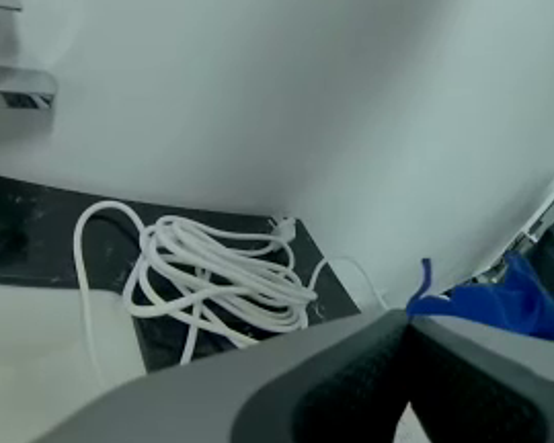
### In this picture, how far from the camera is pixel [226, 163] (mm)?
597

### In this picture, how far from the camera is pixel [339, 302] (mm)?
613

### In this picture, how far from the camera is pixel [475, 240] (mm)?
2154

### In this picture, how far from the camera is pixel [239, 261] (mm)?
469

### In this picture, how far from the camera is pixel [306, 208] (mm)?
815

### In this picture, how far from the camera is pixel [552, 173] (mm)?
2209

